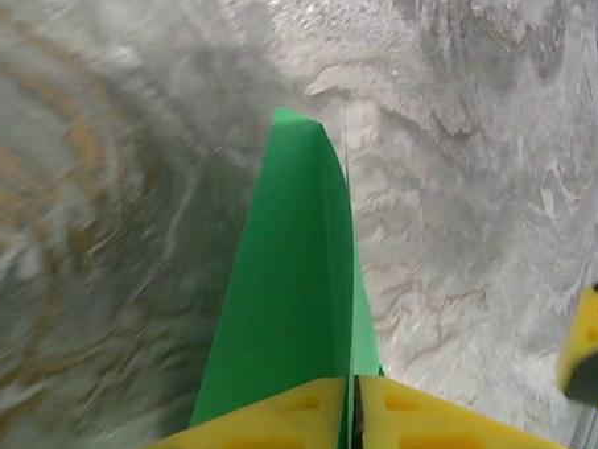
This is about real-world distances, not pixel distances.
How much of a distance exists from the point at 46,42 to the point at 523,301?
284mm

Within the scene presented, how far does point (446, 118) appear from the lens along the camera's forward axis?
8.58 inches

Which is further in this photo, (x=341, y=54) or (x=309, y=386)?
(x=341, y=54)

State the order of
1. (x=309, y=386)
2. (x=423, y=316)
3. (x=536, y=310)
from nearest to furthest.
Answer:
(x=309, y=386)
(x=423, y=316)
(x=536, y=310)

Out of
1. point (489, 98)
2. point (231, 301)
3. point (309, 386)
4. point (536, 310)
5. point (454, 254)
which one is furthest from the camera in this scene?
point (536, 310)

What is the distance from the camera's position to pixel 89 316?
0.099m

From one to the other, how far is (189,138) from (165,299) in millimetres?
35

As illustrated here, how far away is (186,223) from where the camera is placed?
0.379 ft

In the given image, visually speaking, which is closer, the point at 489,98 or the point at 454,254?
the point at 454,254

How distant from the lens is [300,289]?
0.123 metres

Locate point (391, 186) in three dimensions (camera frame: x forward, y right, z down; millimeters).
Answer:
(182, 33, -13)

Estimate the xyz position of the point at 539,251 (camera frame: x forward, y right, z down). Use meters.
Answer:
(0.328, 0.158, 0.018)

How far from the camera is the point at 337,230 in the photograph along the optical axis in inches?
4.87

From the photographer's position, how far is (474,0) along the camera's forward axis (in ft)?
0.793

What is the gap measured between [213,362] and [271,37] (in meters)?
0.082

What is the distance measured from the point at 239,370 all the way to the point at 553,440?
33.2cm

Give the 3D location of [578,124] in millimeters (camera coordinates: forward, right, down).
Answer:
(422, 240, -85)

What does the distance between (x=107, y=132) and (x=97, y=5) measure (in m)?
0.024

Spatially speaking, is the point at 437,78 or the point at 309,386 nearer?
the point at 309,386

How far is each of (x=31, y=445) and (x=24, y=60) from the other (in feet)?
0.213

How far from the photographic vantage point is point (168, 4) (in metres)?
0.111

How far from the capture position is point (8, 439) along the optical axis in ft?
0.292

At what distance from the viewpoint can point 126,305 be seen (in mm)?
105
